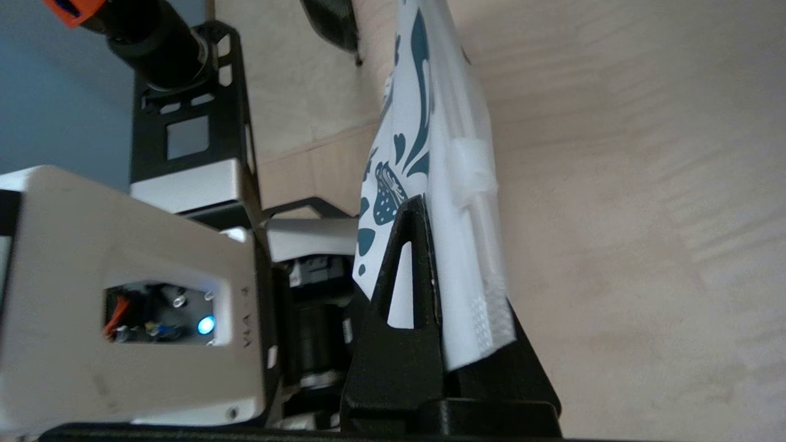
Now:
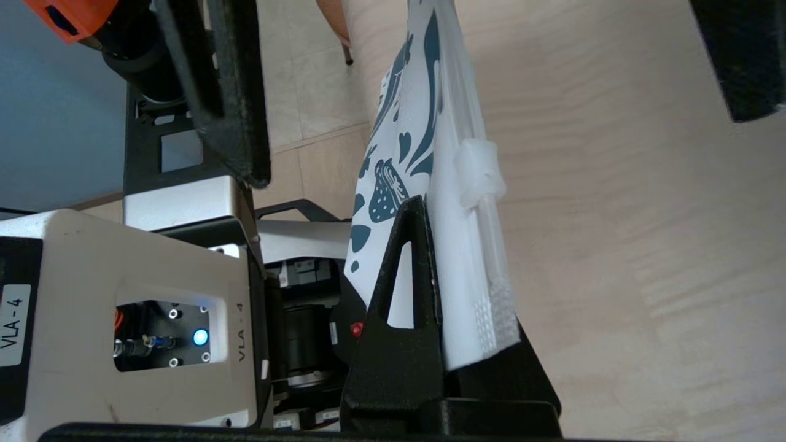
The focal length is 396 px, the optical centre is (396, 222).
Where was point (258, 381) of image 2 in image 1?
[265, 370]
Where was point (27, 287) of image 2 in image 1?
[6, 239]
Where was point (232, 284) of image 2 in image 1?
[237, 267]
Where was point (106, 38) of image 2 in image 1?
[109, 20]
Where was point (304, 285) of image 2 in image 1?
[316, 284]
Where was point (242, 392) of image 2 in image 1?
[248, 380]
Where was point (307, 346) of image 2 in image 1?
[321, 345]
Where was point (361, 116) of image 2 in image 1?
[372, 116]
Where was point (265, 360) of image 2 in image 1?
[273, 347]
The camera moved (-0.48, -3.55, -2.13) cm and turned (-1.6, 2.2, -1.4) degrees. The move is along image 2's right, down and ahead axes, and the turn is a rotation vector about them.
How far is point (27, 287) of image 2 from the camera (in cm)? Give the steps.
In image 1: (6, 239)
Lens distortion: small
Without the rotation = (6, 239) rotated by (1.6, -2.2, 1.4) degrees = (-25, 218)
Shift in y = 218 - 287 = -69 px
Pixels from centre = 218 - 222 = -4 px
Depth = (focal length * move down - pixels from centre * move ahead) / shift = (396 * (-3.55) - (-4) * (-2.13)) / (-69) = (-1405.8 - 8.52) / (-69) = -1414.32 / (-69) = 20.5 cm
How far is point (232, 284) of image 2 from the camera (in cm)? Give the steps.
In image 1: (237, 267)
Lens distortion: small
Without the rotation = (237, 267) rotated by (1.6, -2.2, 1.4) degrees = (219, 252)
Shift in y = 252 - 284 = -32 px
Pixels from centre = 252 - 222 = 30 px
Depth = (focal length * move down - pixels from centre * move ahead) / shift = (396 * (-3.55) - 30 * (-2.13)) / (-32) = (-1405.8 - (-63.9)) / (-32) = -1341.9 / (-32) = 41.9 cm
